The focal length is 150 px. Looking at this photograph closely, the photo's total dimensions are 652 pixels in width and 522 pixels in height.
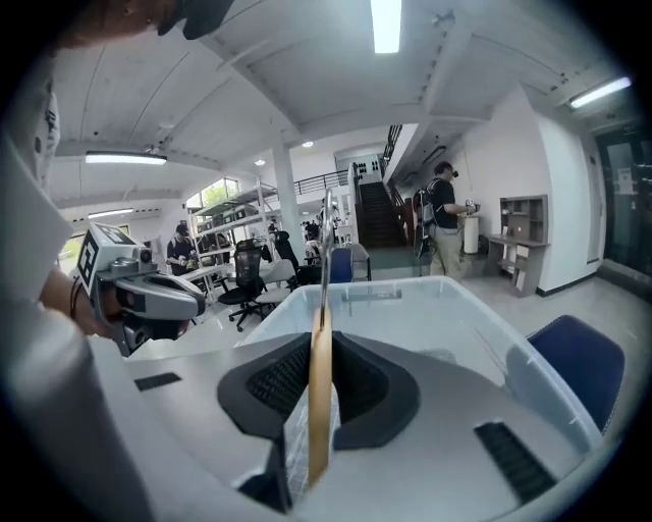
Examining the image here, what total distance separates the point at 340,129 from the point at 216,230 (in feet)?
9.32

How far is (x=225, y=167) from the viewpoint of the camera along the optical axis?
258.9cm

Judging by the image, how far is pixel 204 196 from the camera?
5.46m

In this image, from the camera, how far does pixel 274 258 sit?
7.220ft

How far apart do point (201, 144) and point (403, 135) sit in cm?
386.5

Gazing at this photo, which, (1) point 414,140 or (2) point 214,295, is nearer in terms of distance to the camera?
(1) point 414,140

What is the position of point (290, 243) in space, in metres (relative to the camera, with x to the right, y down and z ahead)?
(-0.613, -0.229, 2.540)

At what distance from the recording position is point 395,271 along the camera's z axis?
94.25 inches

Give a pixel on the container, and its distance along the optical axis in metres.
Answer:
(437, 305), 0.354 metres

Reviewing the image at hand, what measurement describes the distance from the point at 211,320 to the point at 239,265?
1049mm

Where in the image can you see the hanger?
(320, 399)

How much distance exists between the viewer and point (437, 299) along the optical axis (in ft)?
1.17

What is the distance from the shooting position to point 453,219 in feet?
4.74

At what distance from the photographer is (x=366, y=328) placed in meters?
0.43

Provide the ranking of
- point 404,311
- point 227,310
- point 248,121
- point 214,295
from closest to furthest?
point 404,311 < point 248,121 < point 227,310 < point 214,295

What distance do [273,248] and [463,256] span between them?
351.0 centimetres

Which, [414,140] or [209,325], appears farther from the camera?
[414,140]

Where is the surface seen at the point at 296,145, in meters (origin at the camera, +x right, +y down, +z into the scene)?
(-0.526, -1.934, 2.303)

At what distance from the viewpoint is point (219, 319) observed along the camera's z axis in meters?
2.04
